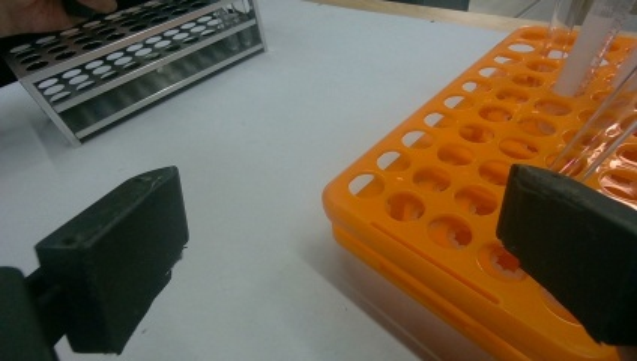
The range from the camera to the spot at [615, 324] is 0.06 metres.
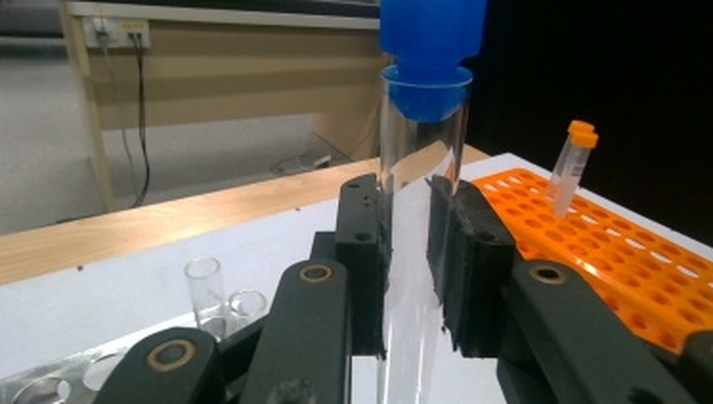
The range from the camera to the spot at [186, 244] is 0.37 metres.
